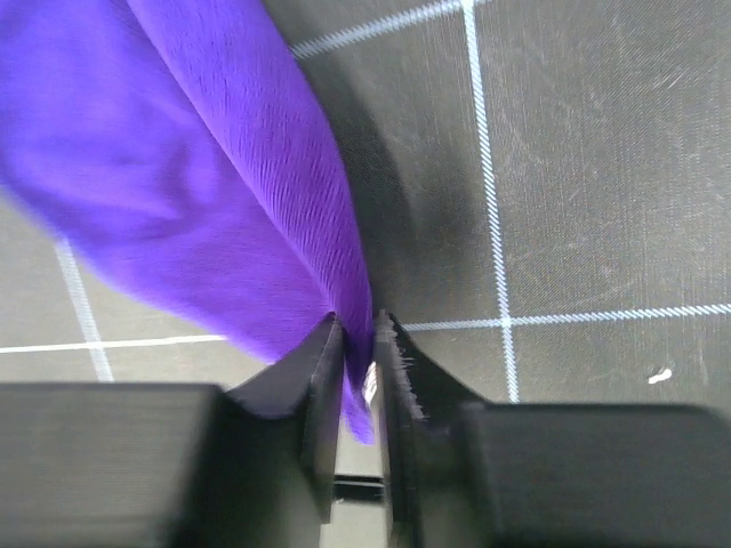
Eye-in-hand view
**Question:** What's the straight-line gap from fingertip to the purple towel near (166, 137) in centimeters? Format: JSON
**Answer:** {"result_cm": 10.7}

